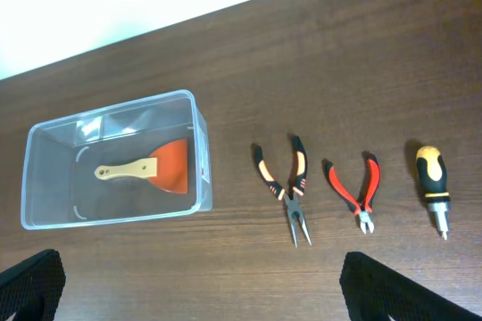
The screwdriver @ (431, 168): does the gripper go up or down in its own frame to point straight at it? Down.
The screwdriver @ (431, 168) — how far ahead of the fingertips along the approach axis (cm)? Around 26.3 centimeters.
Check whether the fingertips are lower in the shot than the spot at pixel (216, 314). No.
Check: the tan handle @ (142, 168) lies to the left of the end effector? Yes.
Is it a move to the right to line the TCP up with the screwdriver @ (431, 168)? Yes.
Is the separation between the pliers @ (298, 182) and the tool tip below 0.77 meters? Yes.
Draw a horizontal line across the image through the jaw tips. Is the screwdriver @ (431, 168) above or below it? Above.
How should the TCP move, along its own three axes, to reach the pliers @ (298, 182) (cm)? Right: 14.2 centimeters, down: 13.8 centimeters, forward: 30.8 centimeters.
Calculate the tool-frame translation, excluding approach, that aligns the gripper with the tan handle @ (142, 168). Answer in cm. Left: 10.9 centimeters, down: 15.8 centimeters.
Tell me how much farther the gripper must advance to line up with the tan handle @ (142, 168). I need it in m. Around 0.390 meters.
